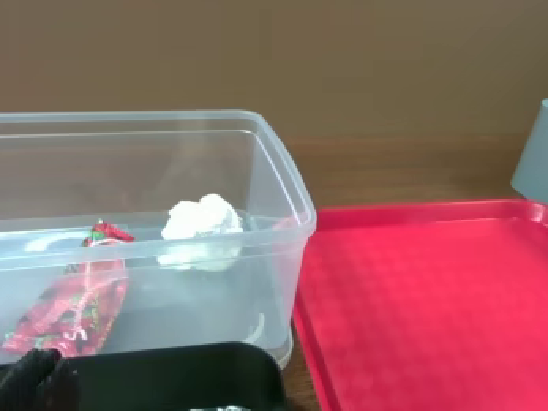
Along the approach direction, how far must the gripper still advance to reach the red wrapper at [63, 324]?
Around 12.9 cm.
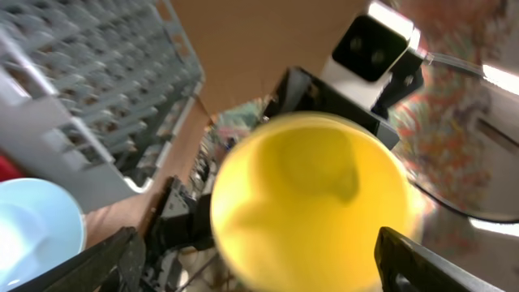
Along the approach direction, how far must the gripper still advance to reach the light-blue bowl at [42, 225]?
Around 16.3 cm.
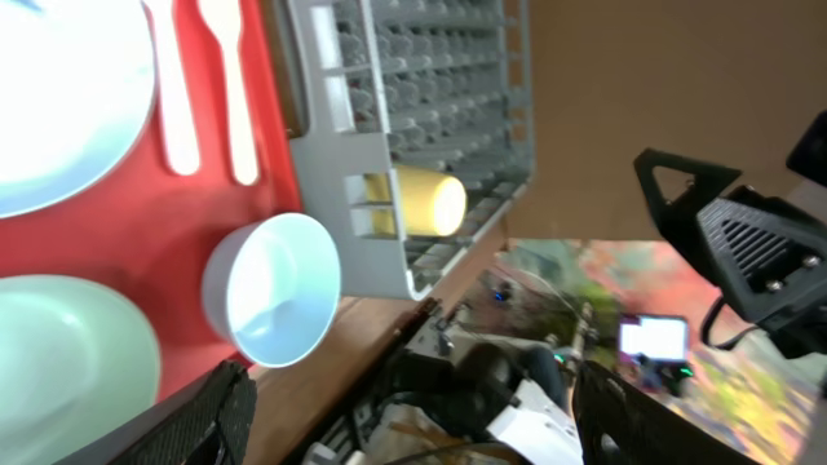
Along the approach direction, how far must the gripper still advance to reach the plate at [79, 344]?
Around 11.2 cm.
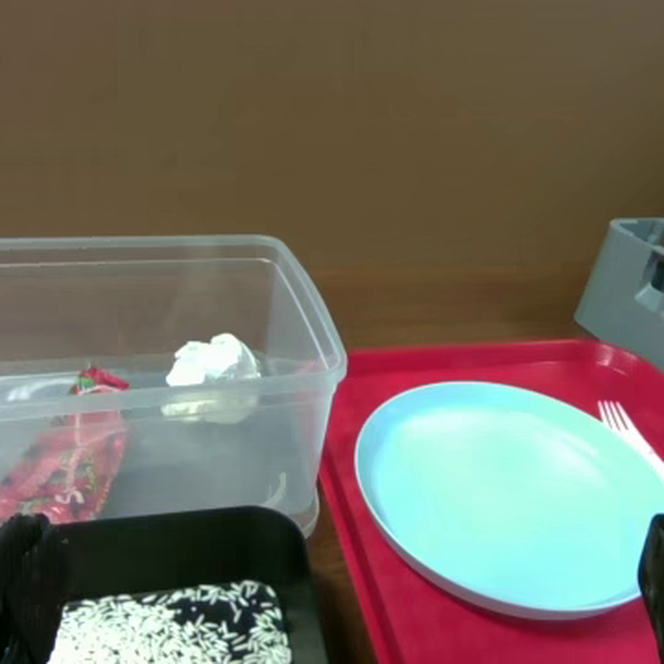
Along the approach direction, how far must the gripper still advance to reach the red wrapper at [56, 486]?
Around 12.9 cm.
